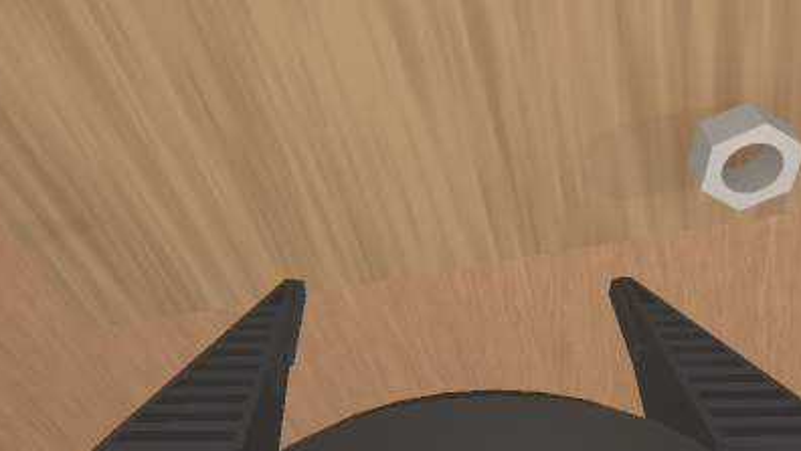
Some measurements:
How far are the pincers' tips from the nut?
Around 11 centimeters.
